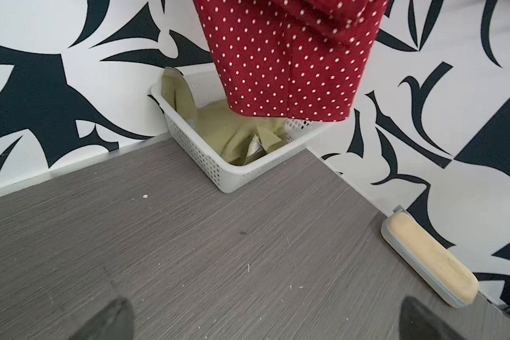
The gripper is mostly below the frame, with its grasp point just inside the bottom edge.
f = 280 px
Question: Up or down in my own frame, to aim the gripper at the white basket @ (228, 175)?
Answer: Down

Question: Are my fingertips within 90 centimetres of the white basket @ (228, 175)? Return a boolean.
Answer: True

